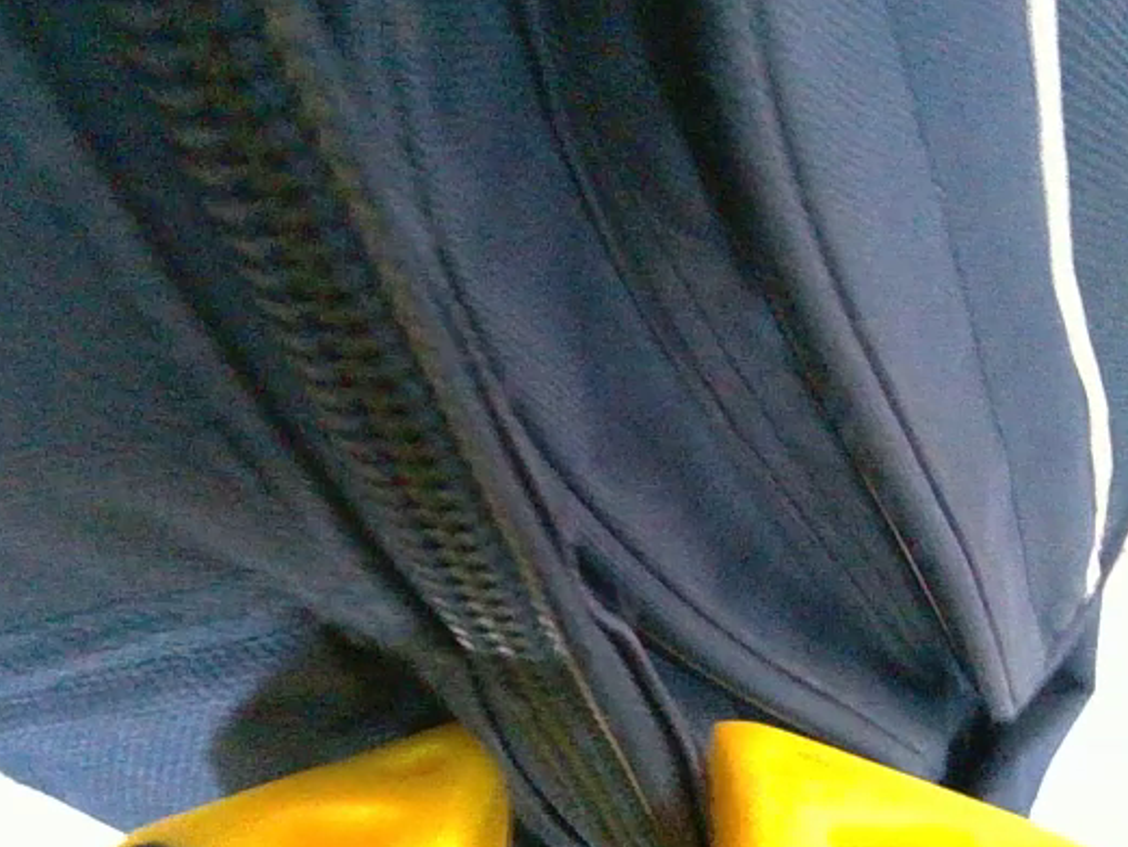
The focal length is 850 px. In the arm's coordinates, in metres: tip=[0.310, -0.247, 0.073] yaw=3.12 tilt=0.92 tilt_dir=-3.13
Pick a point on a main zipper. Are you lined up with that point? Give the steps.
Main zipper: at (228, 79)
Where the gripper would land if lowered vertically: (607, 763)
Offset right in the picture ~ -0.026 m
Offset up in the picture ~ 0.069 m
Picture right, in the arm's axes = (cos(yaw), sin(yaw)) = (cos(3.12), sin(3.12)) = (-1.000, 0.022)
Picture up, in the arm's axes = (-sin(yaw), cos(yaw)) = (-0.022, -1.000)
Move = offset right * picture right + offset up * picture up = -0.026 * (-1.000, 0.022) + 0.069 * (-0.022, -1.000) = (0.024, -0.070) m
New position = tip + move = (0.310, -0.247) + (0.024, -0.070) = (0.334, -0.317) m
Length of the move = sqrt(0.024**2 + (-0.070)**2) = 0.074 m
Lined up (within 0.02 m)? 0.074 >= 0.02, so no
